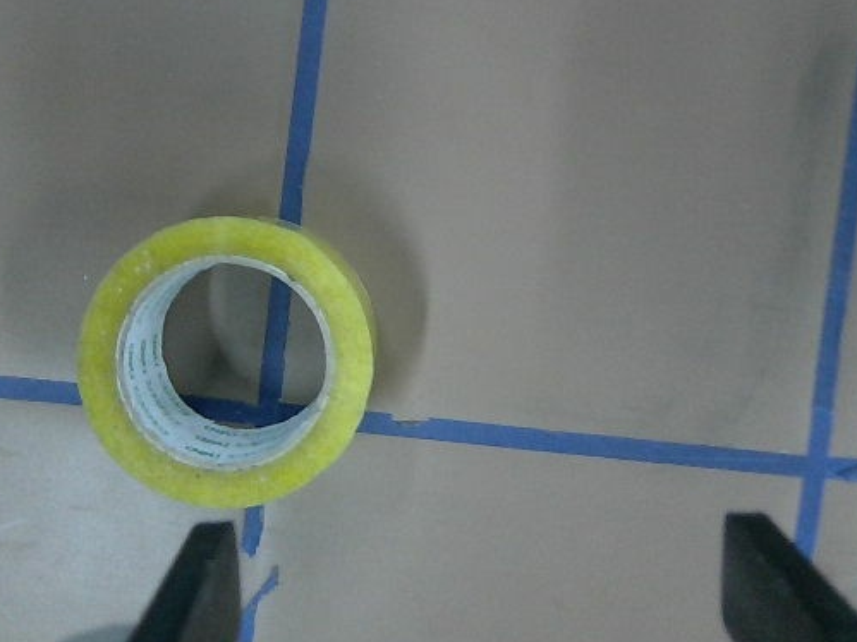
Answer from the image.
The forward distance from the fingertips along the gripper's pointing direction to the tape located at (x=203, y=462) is 14 centimeters.
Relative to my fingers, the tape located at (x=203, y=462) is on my left.
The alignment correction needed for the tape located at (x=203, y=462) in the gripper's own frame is 9 centimeters to the left and 4 centimeters down.
